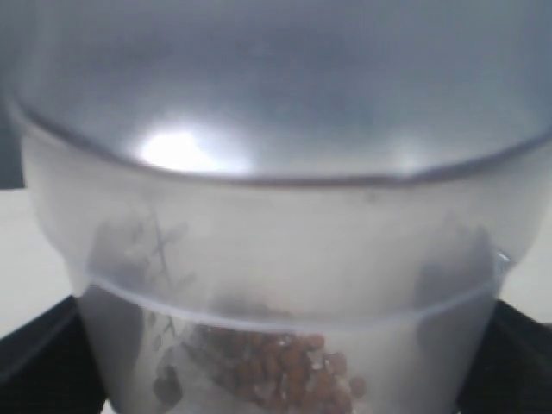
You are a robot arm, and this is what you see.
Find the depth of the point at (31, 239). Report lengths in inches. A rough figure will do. About 12in.
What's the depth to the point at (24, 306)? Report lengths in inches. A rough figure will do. About 10in.
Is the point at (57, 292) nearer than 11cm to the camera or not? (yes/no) No.
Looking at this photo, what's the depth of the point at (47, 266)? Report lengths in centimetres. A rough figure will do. About 29cm.
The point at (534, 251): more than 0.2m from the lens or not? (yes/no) Yes.
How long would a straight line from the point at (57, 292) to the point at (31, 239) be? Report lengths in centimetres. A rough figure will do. About 6cm.
